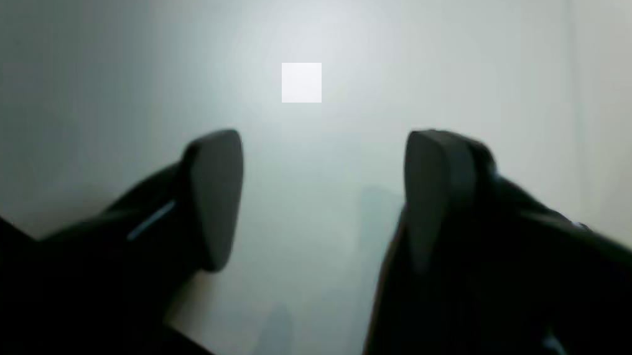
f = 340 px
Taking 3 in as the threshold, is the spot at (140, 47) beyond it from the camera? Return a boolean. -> True
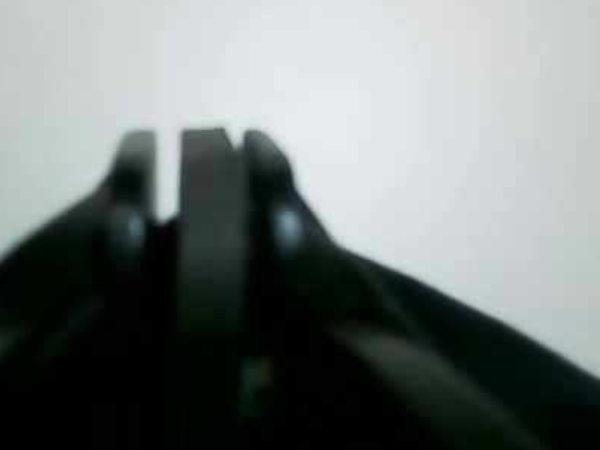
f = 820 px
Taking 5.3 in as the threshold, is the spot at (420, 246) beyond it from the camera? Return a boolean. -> True
